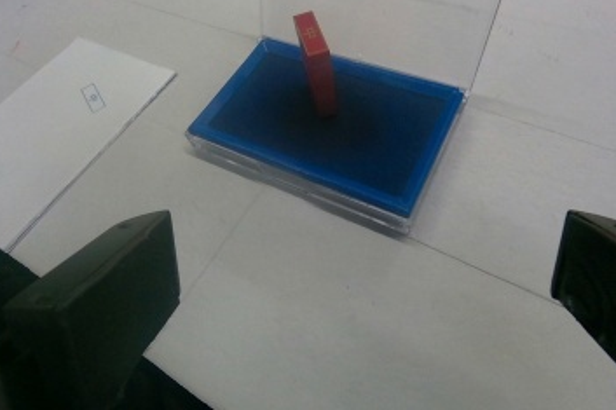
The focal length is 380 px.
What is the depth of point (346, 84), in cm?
21.8
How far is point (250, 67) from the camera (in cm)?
23.4
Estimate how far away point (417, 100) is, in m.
0.207
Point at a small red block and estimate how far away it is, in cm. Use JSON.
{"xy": [314, 63], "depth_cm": 17.6}
